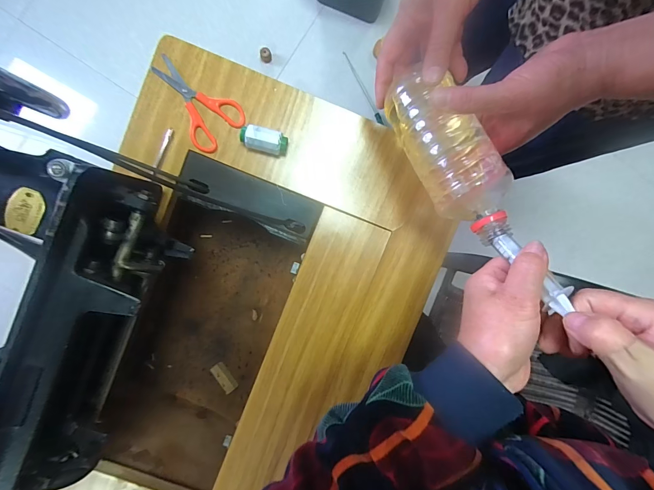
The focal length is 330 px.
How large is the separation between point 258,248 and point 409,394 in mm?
441

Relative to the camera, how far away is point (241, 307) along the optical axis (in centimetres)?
60.7

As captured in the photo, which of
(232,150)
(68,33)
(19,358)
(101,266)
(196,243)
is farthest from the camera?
(68,33)

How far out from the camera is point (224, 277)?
2.012ft

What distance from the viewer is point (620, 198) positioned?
118.9cm

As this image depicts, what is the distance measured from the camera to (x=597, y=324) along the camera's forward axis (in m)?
0.20

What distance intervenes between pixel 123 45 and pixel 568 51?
50.95 inches

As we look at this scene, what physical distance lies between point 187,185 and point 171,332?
0.34 meters

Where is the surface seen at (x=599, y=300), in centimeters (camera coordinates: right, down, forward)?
(18.7, 3.8, 22.0)

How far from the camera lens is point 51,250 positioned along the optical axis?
0.23 metres

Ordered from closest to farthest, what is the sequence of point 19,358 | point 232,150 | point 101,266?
point 19,358
point 101,266
point 232,150

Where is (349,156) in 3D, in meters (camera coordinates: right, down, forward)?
(0.028, -0.112, 0.412)

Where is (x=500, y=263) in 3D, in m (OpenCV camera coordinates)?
(0.144, 0.016, 0.267)

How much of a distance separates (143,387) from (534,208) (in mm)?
1274

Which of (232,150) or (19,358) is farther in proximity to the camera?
(232,150)

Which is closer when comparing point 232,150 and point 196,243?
point 232,150

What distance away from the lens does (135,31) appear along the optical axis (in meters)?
1.08

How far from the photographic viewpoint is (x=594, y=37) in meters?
0.24

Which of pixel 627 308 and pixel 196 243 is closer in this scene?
pixel 627 308

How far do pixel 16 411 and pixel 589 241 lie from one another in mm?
1538

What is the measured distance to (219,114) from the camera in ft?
1.30

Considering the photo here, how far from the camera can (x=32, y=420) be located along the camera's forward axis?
259 mm

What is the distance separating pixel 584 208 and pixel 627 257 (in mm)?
258
